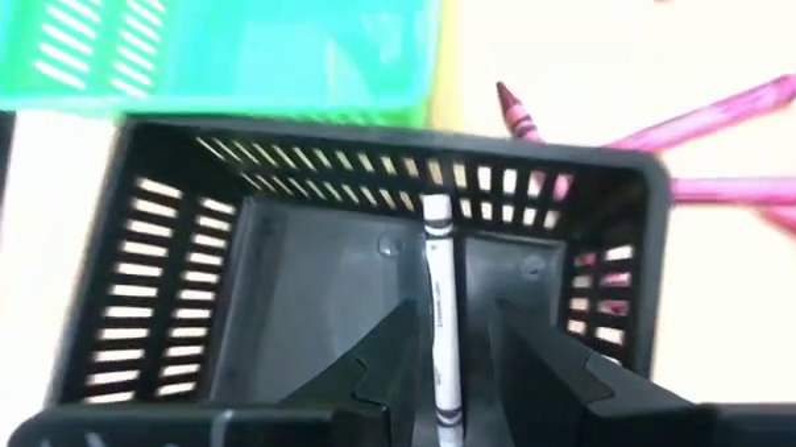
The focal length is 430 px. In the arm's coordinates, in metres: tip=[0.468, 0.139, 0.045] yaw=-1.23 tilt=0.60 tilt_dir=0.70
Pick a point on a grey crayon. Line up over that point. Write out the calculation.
Grey crayon: pixel (442, 331)
Where the gripper would land: (478, 314)
Offset right in the picture ~ -0.009 m
Offset up in the picture ~ -0.005 m
Picture right, in the arm's axes = (cos(yaw), sin(yaw)) = (cos(-1.23), sin(-1.23)) = (0.334, -0.942)
Picture up, in the arm's axes = (-sin(yaw), cos(yaw)) = (0.942, 0.334)
Move = offset right * picture right + offset up * picture up = -0.009 * (0.334, -0.942) + (-0.005) * (0.942, 0.334) = (-0.008, 0.007) m
New position = tip + move = (0.468, 0.139) + (-0.008, 0.007) = (0.460, 0.146) m
Length of the move = sqrt((-0.008)**2 + 0.007**2) = 0.011 m
Lined up before the move (within 0.02 m)? 0.011 < 0.02, so yes
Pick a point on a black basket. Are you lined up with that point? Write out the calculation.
Black basket: pixel (357, 265)
Where the gripper would land: (478, 314)
Offset right in the picture ~ -0.046 m
Offset up in the picture ~ 0.018 m
Picture right, in the arm's axes = (cos(yaw), sin(yaw)) = (cos(-1.23), sin(-1.23)) = (0.334, -0.942)
Picture up, in the arm's axes = (-sin(yaw), cos(yaw)) = (0.942, 0.334)
Move = offset right * picture right + offset up * picture up = -0.046 * (0.334, -0.942) + 0.018 * (0.942, 0.334) = (0.002, 0.049) m
New position = tip + move = (0.468, 0.139) + (0.002, 0.049) = (0.470, 0.188) m
Length of the move = sqrt(0.002**2 + 0.049**2) = 0.049 m
Lined up (within 0.02 m)? 0.049 >= 0.02, so no
